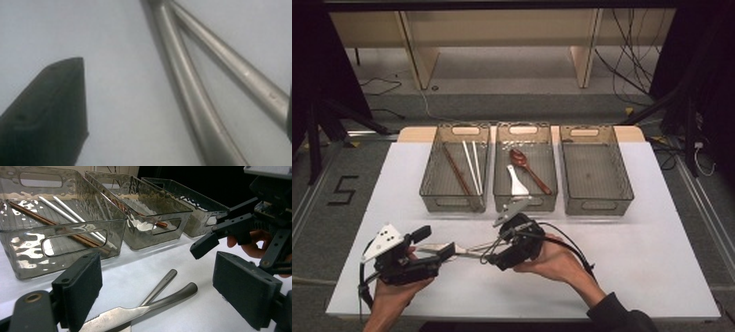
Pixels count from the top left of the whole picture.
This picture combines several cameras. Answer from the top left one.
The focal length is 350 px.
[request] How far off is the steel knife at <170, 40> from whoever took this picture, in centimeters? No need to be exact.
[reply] 18 centimeters
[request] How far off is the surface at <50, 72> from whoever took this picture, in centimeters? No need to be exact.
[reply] 9 centimeters
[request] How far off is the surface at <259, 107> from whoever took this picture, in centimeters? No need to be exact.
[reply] 17 centimeters
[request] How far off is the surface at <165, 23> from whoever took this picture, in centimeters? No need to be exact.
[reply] 18 centimeters
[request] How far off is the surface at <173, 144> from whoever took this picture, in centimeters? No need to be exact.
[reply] 17 centimeters
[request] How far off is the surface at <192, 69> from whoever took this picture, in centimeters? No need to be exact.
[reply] 18 centimeters
